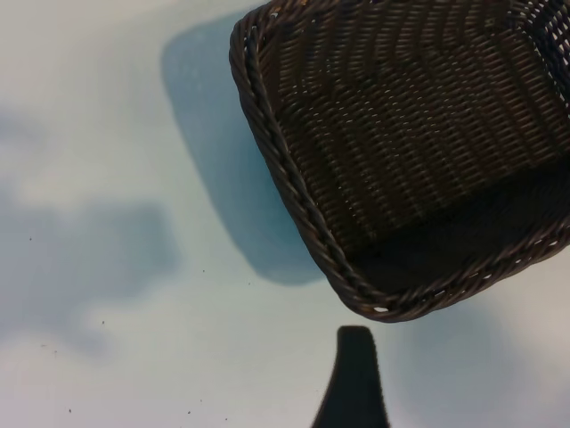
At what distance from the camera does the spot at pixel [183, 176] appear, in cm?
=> 34.5 cm
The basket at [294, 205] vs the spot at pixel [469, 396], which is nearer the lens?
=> the basket at [294, 205]
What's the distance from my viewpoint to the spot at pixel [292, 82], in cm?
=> 35.7 cm
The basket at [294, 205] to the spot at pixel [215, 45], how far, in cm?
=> 18.5 cm
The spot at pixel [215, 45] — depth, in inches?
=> 14.9 in
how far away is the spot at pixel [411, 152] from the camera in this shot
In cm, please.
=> 37.3 cm
